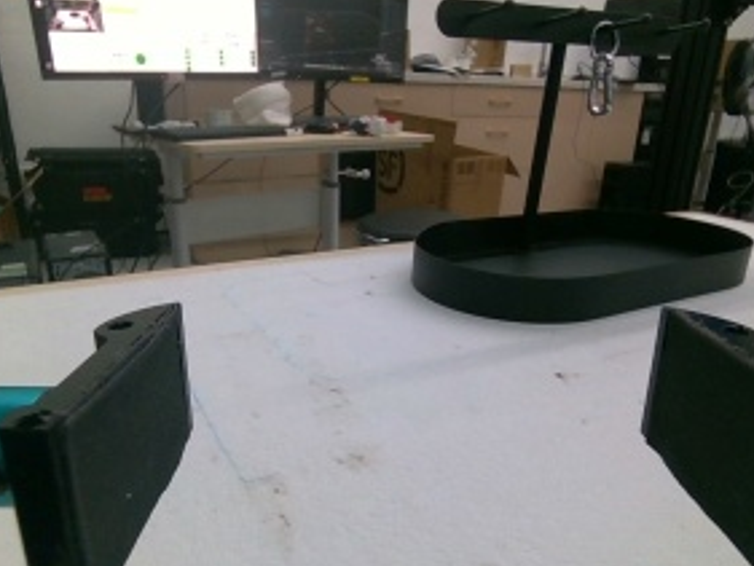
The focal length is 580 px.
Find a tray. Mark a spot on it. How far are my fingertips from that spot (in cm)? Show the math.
Where the fingertips would meet: pixel (409, 347), depth: about 11.4 cm
Tray: pixel (476, 274), depth: about 37.6 cm
Ahead = object depth - fingertip depth = 37.6 - 11.4 = 26.2 cm
Right of the fingertips: about 6.5 cm
Down from the fingertips: about -2.9 cm
Total distance = sqrt(ahead^2 + right^2 + down^2) = sqrt(26.2^2 + 6.5^2 + (-2.9)^2) = 27.1 cm
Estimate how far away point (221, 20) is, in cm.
156.7
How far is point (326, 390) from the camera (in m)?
0.293
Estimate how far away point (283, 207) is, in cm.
210.0
